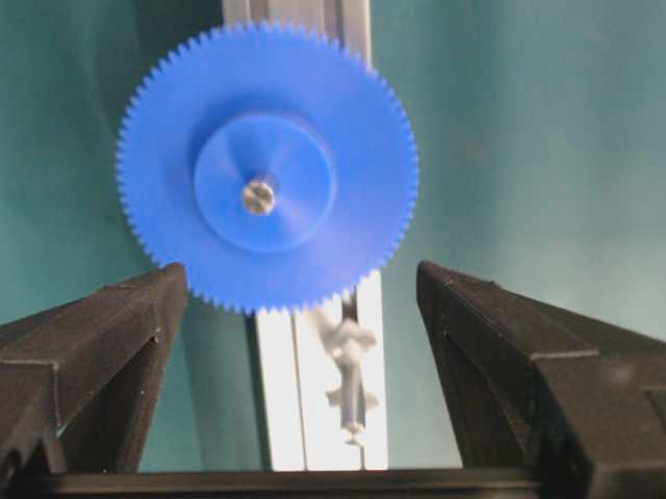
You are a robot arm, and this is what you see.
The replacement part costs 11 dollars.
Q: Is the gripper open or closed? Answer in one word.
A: Open
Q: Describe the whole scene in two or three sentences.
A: The view looks down on a round blue gear with fine teeth and a raised centre, with the end of a metal shaft showing through it. Beneath it, a pale metal rail with a smaller metal shaft on it runs across a plain green-blue surface. Two dark gripper fingers reach in from the lower left and lower right.
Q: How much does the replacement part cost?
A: 11 dollars
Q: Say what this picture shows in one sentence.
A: A blue toothed gear sits on a metal shaft above a pale metal rail, with dark gripper fingers on either side.
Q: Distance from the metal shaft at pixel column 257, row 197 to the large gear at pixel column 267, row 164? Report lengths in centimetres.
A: 1.9 cm
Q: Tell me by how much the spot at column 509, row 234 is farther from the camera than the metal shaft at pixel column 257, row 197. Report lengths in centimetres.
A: 7.7 cm
